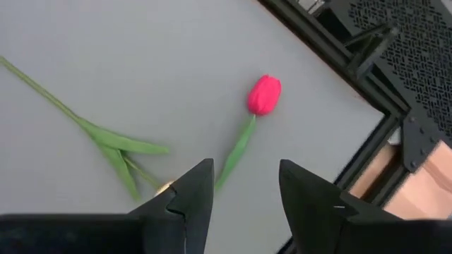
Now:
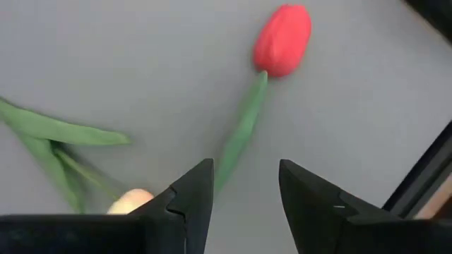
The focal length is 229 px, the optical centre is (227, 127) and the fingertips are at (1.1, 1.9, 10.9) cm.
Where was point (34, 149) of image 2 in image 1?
[109, 156]
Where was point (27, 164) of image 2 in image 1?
[102, 165]
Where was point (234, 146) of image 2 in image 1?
[233, 156]
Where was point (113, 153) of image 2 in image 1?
[158, 159]
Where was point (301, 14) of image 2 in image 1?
[275, 82]
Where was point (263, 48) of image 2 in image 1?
[253, 100]
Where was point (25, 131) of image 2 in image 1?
[104, 143]
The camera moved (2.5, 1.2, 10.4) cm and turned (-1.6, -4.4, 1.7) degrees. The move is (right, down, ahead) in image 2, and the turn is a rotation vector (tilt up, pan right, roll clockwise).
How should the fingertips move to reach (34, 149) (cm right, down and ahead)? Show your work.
Match in image 1: (109, 156)
Lens distortion: small
Without the rotation = (109, 156) rotated by (1.6, 4.4, -1.7) degrees = (132, 152)
Shift in x = 132 - 34 = 98 px
Pixels from centre = 132 - 227 = -95 px
Depth = (focal length * move right - pixels from centre * move ahead) / shift = (229 * 2.5 - (-95) * 10.4) / 98 = (572.5 - (-988)) / 98 = 1560.5 / 98 = 15.9 cm
Right of the camera ~ -13.6 cm
Down from the camera ~ 1.6 cm
Offset = (right, down, depth) - fingertips = (-13.6, 1.6, 15.9) - (1.1, 1.9, 10.9) = (-14.7, -0.3, 5.0) cm
Between the fingers? no
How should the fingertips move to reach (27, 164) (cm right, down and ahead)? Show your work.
Match in image 1: (102, 165)
Lens distortion: small
Without the rotation = (102, 165) rotated by (1.6, 4.4, -1.7) degrees = (125, 160)
Shift in x = 125 - 27 = 98 px
Pixels from centre = 125 - 227 = -102 px
Depth = (focal length * move right - pixels from centre * move ahead) / shift = (229 * 2.5 - (-102) * 10.4) / 98 = (572.5 - (-1060.8)) / 98 = 1633.3 / 98 = 16.7 cm
Right of the camera ~ -14.8 cm
Down from the camera ~ 2.7 cm
Offset = (right, down, depth) - fingertips = (-14.8, 2.7, 16.7) - (1.1, 1.9, 10.9) = (-15.9, 0.8, 5.8) cm
Between the fingers? no
